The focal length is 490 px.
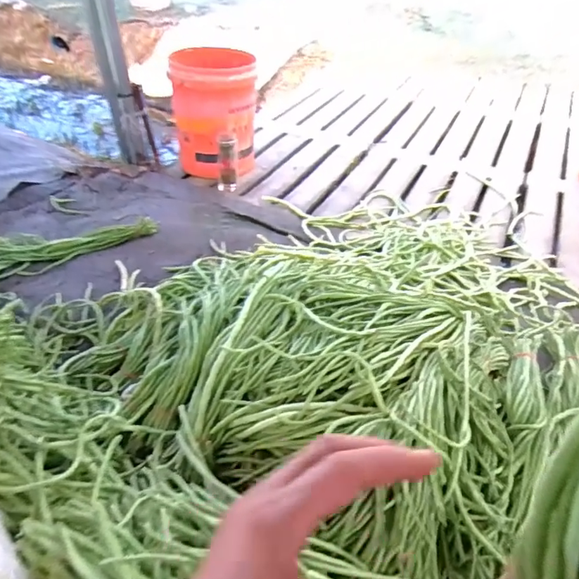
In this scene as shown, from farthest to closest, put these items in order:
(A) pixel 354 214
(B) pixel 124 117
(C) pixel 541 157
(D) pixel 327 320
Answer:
(C) pixel 541 157
(B) pixel 124 117
(A) pixel 354 214
(D) pixel 327 320

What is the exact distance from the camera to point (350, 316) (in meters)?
0.919

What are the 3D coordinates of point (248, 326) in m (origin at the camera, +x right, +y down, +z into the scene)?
(-0.076, 0.068, 0.903)

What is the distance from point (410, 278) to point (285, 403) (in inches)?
23.70

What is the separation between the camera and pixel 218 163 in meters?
1.633

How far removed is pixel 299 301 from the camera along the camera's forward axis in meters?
0.927

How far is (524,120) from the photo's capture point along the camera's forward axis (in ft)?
7.328

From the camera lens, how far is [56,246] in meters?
1.348

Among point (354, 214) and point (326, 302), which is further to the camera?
point (354, 214)

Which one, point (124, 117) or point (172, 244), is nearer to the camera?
point (172, 244)

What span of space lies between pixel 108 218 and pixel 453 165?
4.183ft

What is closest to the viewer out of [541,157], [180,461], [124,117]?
[180,461]

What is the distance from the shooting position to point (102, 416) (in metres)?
0.818

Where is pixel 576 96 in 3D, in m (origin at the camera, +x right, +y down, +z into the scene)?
(1.411, -0.947, 2.415)

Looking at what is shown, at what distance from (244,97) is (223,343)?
40.26 inches

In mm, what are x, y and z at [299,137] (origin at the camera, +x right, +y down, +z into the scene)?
(41, -631, 2045)

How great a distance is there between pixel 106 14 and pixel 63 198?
590mm

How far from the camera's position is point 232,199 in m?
1.573

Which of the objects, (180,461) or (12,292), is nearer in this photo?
(180,461)

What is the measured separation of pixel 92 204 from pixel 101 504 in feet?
3.763

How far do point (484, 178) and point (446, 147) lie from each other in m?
0.265

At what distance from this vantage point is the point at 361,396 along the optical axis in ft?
2.530

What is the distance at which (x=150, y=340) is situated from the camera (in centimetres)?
102.4
